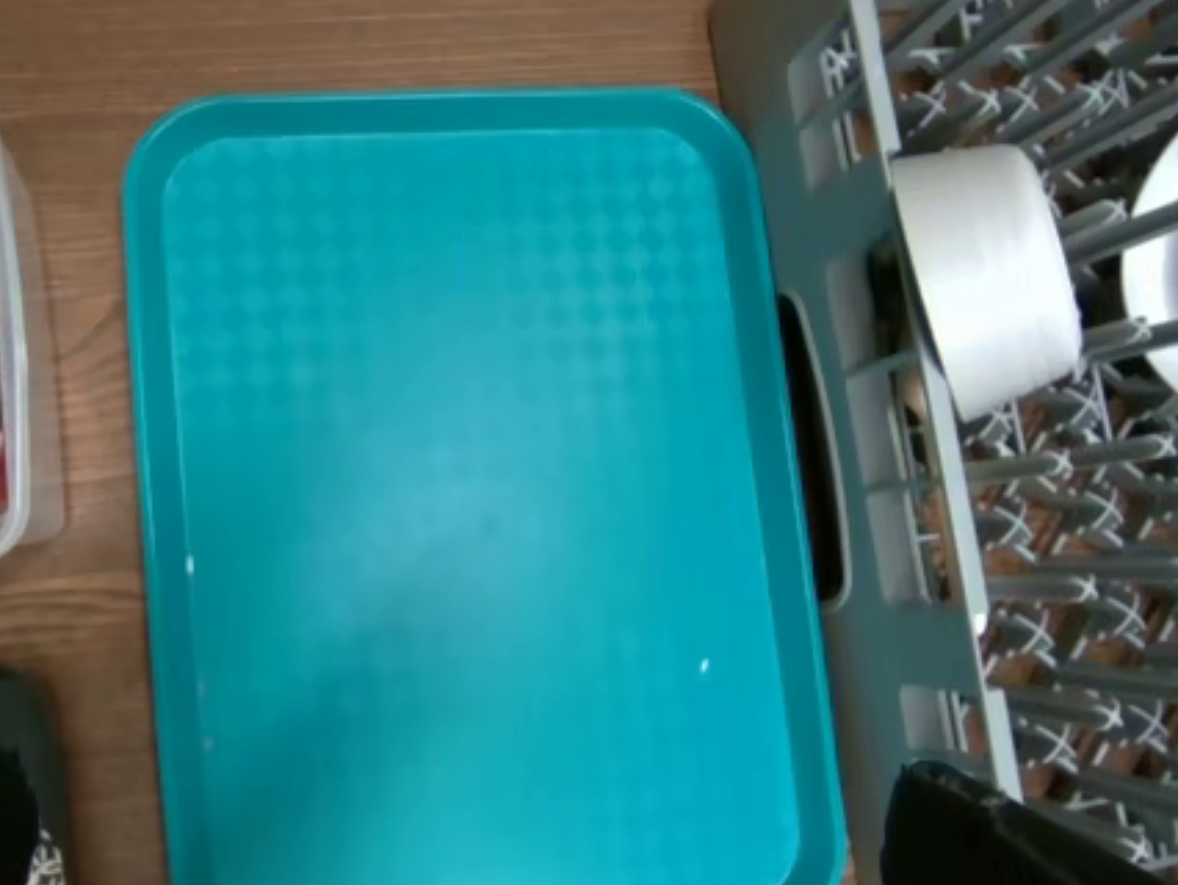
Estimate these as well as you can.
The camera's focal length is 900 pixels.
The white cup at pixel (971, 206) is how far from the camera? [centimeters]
The camera is 33.9 centimeters from the white cup at pixel (971, 206).
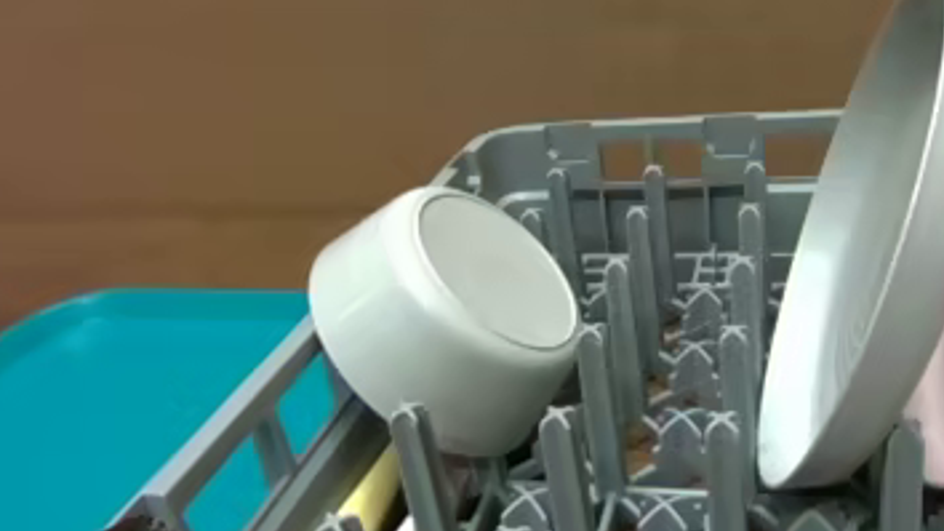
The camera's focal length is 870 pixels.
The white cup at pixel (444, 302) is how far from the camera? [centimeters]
The camera is 31.5 centimeters from the white cup at pixel (444, 302).
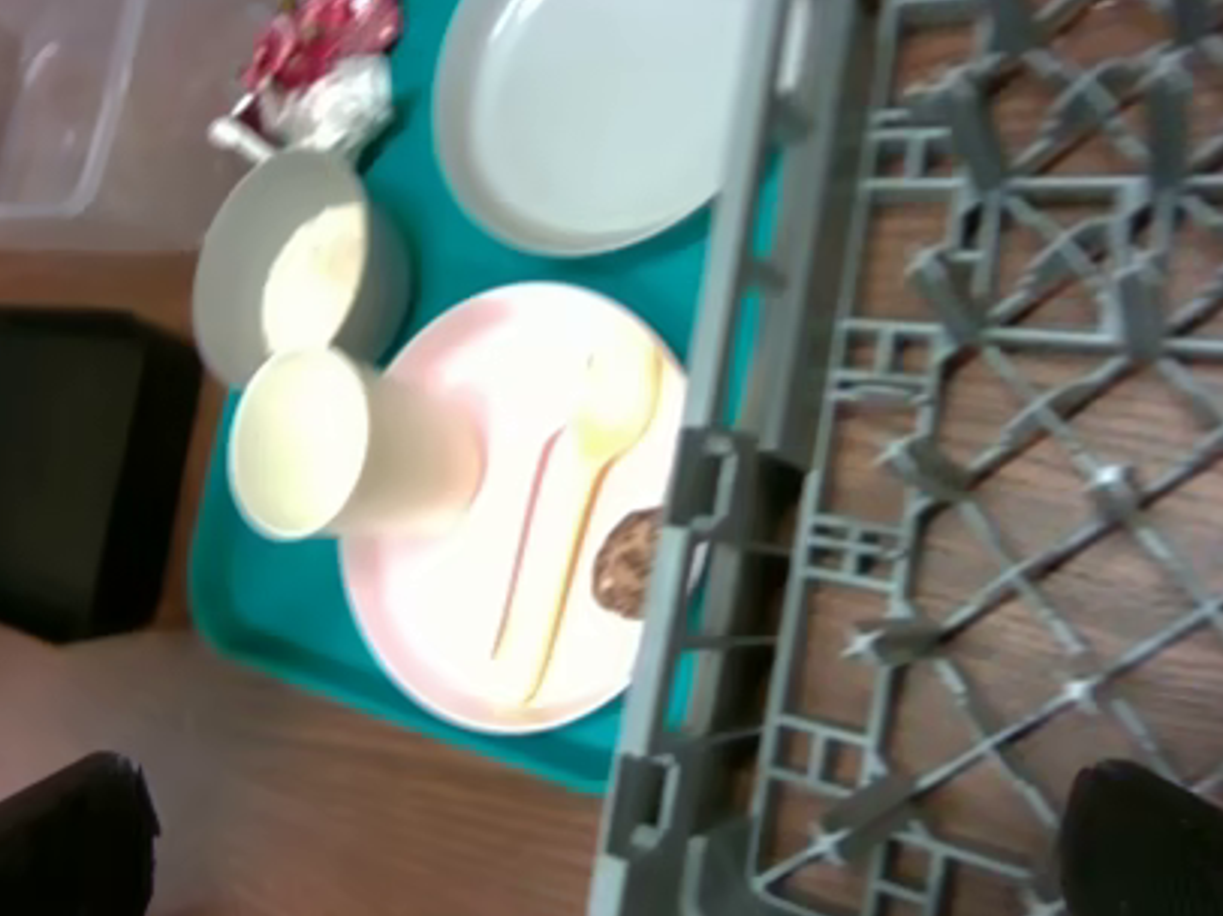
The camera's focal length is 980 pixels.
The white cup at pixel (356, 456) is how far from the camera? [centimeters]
The camera is 36.9 centimeters from the white cup at pixel (356, 456).
